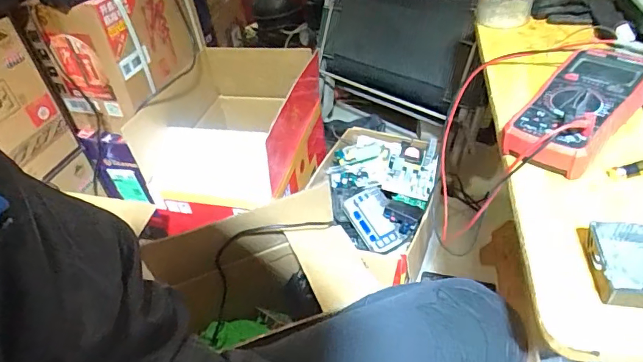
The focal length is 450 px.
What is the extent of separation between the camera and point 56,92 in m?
0.959

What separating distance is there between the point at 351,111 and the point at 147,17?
80.5 cm

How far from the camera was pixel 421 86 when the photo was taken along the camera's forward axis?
112.5cm

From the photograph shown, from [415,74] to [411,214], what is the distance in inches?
15.98

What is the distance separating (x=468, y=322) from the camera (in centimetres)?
41.9

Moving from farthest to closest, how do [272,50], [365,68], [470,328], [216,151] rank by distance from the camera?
[365,68]
[272,50]
[216,151]
[470,328]

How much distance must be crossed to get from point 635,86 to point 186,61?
2.781 feet

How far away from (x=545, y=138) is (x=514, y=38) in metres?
0.336

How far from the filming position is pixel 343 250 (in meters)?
0.740

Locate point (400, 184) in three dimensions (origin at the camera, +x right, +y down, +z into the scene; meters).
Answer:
(0.173, 0.008, 1.002)

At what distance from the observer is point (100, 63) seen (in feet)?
2.899

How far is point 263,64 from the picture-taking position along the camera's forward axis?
3.586ft

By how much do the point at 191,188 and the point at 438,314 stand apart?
2.029 feet

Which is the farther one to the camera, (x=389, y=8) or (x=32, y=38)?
(x=389, y=8)

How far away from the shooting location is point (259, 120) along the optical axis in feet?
4.002

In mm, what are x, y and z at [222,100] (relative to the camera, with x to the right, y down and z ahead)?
(-259, -210, 1187)

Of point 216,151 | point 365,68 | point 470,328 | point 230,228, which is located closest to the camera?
point 470,328

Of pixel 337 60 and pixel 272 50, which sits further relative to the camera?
pixel 337 60

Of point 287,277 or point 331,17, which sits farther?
point 331,17

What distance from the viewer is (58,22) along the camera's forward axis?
2.750 feet

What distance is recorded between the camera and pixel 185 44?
3.328 feet

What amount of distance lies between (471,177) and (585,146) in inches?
32.49

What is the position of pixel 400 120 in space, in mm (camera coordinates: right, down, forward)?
(254, -193, 1463)
